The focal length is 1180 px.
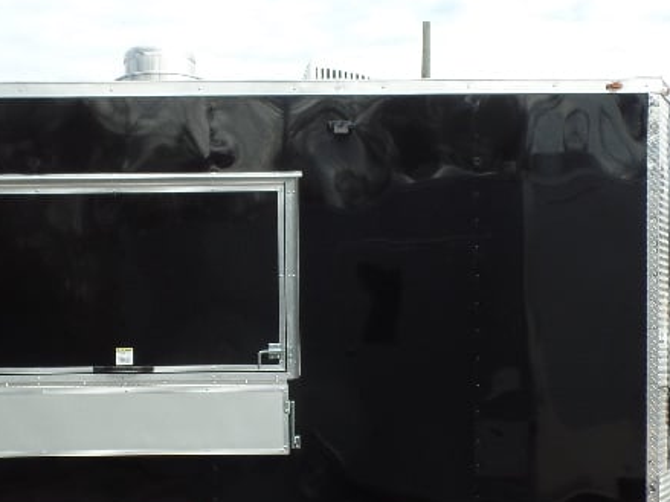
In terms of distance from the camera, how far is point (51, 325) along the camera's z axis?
17.0ft

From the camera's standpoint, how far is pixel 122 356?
520 cm

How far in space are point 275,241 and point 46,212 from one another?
1033 mm

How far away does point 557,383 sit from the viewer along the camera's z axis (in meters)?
5.41

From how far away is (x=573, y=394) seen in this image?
5.42m

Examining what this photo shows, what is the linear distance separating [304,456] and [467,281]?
1.08m

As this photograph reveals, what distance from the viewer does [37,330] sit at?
5.18 meters

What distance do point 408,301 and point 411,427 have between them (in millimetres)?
570

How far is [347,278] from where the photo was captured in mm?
5349

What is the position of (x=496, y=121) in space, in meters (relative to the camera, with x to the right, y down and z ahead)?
(0.72, -0.57, 5.49)

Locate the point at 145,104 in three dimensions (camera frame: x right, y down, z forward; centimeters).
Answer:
(-85, -65, 531)

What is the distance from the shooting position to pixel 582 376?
5435 mm

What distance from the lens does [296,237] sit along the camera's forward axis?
5.33 m

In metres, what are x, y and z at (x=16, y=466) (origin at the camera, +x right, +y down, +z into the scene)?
(-1.43, 0.96, 5.13)

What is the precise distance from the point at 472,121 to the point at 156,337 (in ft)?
5.65

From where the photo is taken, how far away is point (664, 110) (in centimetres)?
568

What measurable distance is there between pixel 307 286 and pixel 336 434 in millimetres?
677

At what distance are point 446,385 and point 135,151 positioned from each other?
175 cm
